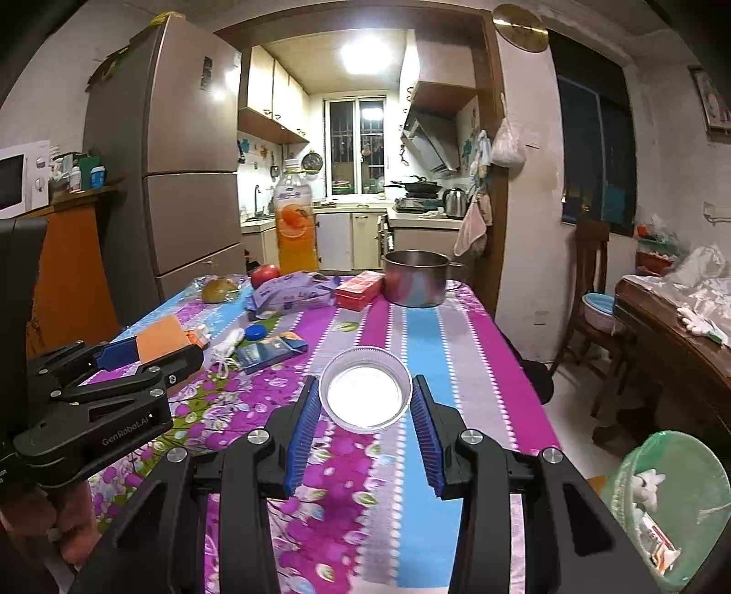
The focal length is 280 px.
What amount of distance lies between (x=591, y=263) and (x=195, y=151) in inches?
76.58

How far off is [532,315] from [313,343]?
4.638 feet

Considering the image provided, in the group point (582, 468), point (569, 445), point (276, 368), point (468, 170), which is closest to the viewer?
point (276, 368)

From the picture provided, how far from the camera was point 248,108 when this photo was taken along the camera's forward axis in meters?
1.436

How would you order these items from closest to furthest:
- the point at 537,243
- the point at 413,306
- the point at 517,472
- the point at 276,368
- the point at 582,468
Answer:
the point at 517,472 → the point at 276,368 → the point at 413,306 → the point at 582,468 → the point at 537,243

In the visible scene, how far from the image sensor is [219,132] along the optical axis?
0.882 metres

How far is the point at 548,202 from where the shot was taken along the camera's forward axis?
113.6cm

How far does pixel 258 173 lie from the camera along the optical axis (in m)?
2.459

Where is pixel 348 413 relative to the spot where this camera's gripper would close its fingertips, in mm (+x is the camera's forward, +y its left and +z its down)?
(-16, 8, 6)

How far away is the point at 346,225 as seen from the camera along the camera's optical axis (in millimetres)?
2882

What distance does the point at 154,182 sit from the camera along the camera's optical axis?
63.4 cm

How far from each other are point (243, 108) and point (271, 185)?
1.378 metres

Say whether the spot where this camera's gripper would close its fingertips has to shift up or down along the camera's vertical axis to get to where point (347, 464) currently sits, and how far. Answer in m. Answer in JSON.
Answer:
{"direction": "down", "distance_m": 0.102}

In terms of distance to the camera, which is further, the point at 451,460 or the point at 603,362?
the point at 603,362

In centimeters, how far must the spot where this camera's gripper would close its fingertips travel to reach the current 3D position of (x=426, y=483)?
14.6

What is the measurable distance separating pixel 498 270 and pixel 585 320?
21.56 inches

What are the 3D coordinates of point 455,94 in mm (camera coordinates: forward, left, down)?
(1295, -564, -1354)

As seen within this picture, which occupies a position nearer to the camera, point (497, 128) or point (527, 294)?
point (497, 128)

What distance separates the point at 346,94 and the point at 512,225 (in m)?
2.812

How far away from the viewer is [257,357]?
0.365 m

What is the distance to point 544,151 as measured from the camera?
3.371 ft

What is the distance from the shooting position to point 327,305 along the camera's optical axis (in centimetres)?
54.6

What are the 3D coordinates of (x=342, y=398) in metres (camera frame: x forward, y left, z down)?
(0.117, 0.010, 0.037)

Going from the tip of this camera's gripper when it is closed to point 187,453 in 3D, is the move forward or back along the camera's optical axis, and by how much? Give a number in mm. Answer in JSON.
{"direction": "back", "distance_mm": 67}

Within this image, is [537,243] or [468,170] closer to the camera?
[537,243]

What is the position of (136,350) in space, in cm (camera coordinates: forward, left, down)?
(15.2, 16.5, 2.7)

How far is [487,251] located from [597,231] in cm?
70.0
